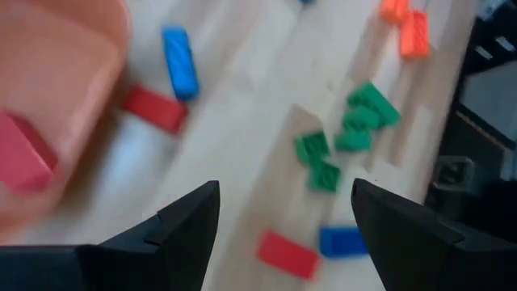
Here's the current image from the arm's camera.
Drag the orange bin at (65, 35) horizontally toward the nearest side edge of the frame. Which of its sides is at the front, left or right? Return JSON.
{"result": "left"}

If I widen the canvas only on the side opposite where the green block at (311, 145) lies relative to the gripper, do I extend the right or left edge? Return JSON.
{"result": "left"}

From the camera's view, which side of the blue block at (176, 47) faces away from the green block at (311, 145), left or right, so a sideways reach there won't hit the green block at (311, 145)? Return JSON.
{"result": "left"}

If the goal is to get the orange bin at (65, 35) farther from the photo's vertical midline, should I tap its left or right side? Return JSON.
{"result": "right"}

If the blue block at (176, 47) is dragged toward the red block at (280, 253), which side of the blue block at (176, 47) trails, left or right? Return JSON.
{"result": "left"}

